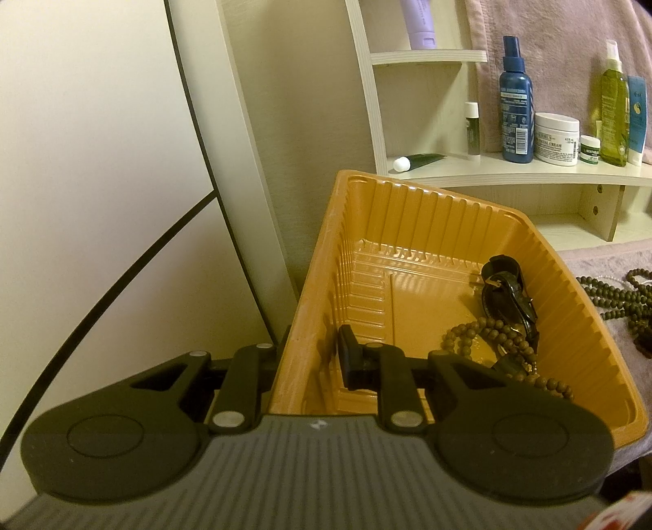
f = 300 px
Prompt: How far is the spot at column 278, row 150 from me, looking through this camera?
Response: 40.7 cm.

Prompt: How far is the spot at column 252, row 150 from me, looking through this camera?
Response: 37.6 cm.

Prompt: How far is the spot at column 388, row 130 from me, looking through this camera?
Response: 36.6 cm.

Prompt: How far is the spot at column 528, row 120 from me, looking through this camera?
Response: 26.4 cm.

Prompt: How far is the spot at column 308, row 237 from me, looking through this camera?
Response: 48.1 cm.

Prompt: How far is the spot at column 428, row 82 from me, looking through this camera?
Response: 32.1 cm.

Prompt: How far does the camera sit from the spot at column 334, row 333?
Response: Its depth is about 15.9 cm.

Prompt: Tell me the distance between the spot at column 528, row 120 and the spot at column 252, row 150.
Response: Looks like 35.1 cm.

